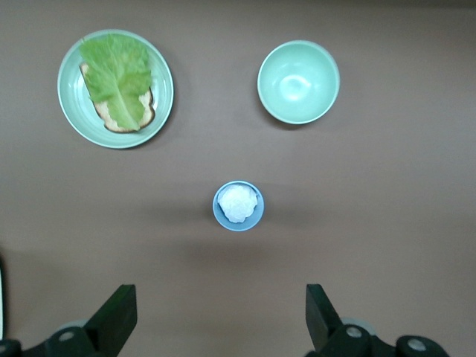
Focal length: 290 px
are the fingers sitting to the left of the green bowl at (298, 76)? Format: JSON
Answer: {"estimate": true}
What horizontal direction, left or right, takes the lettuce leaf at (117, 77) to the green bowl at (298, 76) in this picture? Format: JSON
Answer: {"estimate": "right"}
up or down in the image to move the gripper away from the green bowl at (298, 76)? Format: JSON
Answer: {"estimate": "down"}
